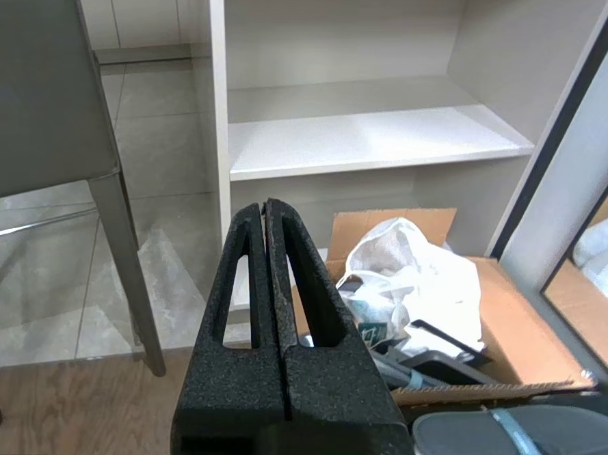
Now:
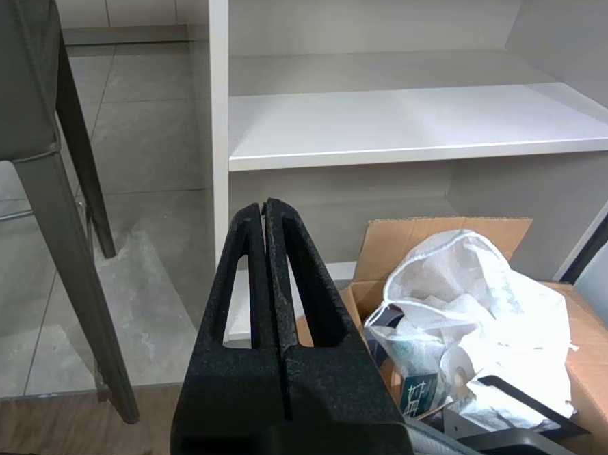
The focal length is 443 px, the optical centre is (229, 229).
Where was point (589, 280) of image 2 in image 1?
[508, 255]
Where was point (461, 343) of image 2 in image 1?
[403, 301]
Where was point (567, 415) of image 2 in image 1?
[479, 349]
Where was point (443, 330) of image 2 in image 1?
[393, 293]
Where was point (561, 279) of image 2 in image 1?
[490, 255]
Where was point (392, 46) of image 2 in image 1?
[355, 76]
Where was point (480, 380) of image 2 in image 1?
[412, 324]
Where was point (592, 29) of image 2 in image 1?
[498, 65]
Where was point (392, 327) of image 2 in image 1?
[353, 291]
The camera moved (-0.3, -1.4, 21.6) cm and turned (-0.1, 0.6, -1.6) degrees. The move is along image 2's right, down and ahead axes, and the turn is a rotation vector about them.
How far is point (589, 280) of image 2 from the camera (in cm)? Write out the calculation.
Match in image 1: (508, 255)
Lens distortion: small
Corrected for the turn = (508, 255) rotated by (0.1, -0.6, 1.6) degrees = (501, 262)
Shift in x = 501 - 589 = -88 px
Pixels from centre = 501 - 229 = 272 px
Depth = (focal length * move right - pixels from centre * move ahead) / shift = (443 * (-0.3) - 272 * 21.6) / (-88) = (-132.9 - 5875.2) / (-88) = -6008.1 / (-88) = 68.3 cm
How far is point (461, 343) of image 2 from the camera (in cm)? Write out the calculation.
Match in image 1: (403, 301)
Lens distortion: small
Corrected for the turn = (403, 301) rotated by (0.1, -0.6, 1.6) degrees = (396, 305)
Shift in x = 396 - 461 = -65 px
Pixels from centre = 396 - 229 = 167 px
Depth = (focal length * move right - pixels from centre * move ahead) / shift = (443 * (-0.3) - 167 * 21.6) / (-65) = (-132.9 - 3607.2) / (-65) = -3740.1 / (-65) = 57.5 cm
